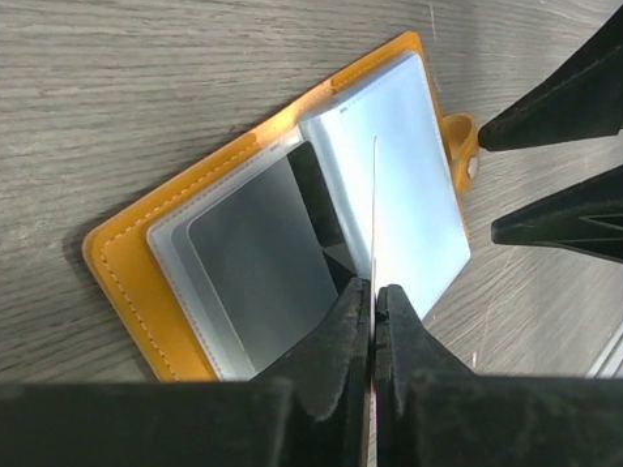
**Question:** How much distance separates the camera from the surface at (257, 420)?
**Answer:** approximately 1.3 in

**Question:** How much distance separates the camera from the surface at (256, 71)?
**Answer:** approximately 6.7 in

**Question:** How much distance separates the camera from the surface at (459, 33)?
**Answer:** approximately 10.3 in

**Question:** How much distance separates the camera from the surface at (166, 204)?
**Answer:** approximately 5.7 in

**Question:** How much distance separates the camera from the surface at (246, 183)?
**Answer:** approximately 6.3 in

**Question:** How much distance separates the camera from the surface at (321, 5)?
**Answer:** approximately 7.4 in

